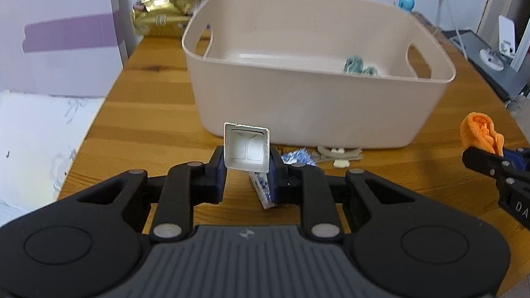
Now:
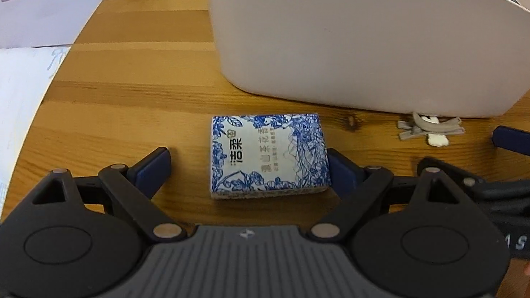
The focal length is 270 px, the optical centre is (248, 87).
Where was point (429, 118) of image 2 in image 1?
[337, 149]
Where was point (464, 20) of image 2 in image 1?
[326, 90]
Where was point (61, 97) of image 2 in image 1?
[97, 136]
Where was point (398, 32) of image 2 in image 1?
[287, 100]
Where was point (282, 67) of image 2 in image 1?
[232, 121]
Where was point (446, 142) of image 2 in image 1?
[347, 165]
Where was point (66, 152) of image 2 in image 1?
[104, 168]
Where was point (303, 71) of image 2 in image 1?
[243, 123]
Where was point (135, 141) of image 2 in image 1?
[149, 162]
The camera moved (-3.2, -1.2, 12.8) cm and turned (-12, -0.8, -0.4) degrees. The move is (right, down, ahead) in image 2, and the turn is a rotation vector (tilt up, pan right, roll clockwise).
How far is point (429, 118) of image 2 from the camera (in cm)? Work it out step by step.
Same point in image 1: (337, 149)
Lens distortion: too large to triangulate
Depth by eye ≈ 17.2 cm
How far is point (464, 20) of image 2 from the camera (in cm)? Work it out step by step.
Same point in image 1: (326, 90)
Lens distortion: too large to triangulate
Depth by eye ≈ 9.4 cm
